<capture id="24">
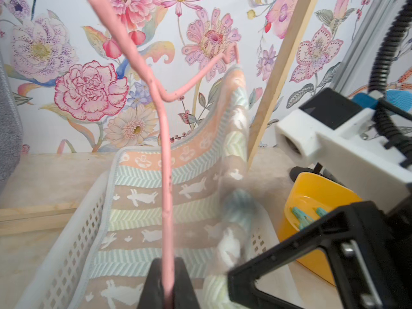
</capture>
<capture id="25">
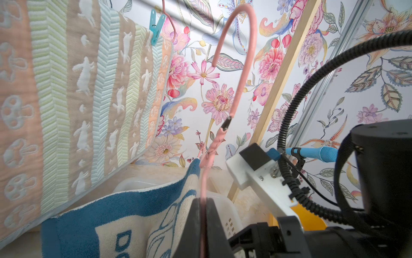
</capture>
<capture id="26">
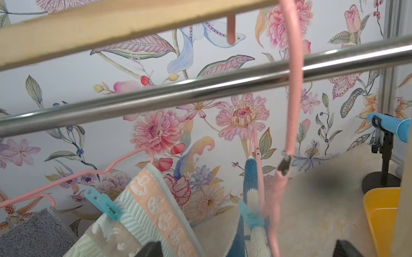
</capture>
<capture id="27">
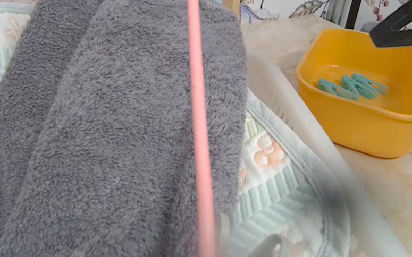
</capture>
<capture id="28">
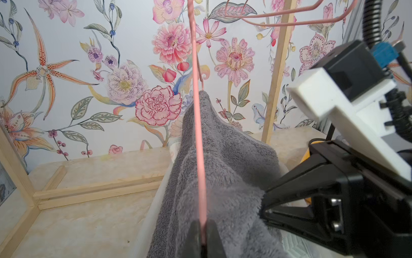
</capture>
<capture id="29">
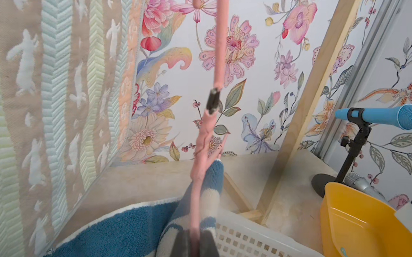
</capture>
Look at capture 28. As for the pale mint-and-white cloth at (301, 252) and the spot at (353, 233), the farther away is the pale mint-and-white cloth at (301, 252).
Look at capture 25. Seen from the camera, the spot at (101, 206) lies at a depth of 22.4 cm.
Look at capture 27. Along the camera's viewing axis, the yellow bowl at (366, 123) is 40.1 cm out.
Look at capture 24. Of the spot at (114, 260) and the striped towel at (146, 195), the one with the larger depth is the striped towel at (146, 195).
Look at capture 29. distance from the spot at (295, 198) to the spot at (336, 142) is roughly 33.7 cm
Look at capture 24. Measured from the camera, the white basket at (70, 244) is 21.5 cm away.
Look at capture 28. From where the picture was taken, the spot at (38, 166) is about 53.0 cm away.
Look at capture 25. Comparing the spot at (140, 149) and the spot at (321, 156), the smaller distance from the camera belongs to the spot at (140, 149).
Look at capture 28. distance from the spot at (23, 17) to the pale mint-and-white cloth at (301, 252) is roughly 72.2 cm
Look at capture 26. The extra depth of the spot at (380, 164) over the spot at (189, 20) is 58.5 cm.
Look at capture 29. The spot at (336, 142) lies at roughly 84.5 cm from the camera.
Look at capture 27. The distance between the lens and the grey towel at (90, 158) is 18.6 cm.
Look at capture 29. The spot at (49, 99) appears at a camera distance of 19.1 cm.
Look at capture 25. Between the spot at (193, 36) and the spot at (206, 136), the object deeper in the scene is the spot at (206, 136).
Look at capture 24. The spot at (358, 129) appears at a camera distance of 16.3 cm.
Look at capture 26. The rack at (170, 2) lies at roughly 8.4 cm from the camera.
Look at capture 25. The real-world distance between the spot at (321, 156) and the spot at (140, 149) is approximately 55.0 cm.
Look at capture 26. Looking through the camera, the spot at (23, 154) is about 55.6 cm away.
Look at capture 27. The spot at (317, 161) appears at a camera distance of 23.8 cm.
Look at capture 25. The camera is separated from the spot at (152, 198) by 24.7 cm.
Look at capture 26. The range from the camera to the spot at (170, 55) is 52.4 cm.
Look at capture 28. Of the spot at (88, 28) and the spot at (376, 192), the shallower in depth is the spot at (376, 192).
